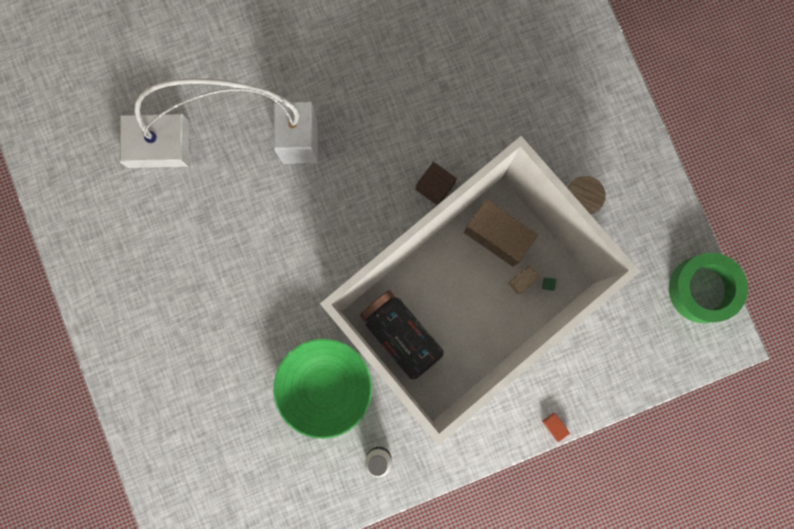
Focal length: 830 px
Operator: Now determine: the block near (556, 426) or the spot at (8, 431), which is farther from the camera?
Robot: The spot at (8, 431).
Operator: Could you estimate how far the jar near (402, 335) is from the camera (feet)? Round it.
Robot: 4 feet.
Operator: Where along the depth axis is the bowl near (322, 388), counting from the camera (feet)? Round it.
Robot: 5 feet.
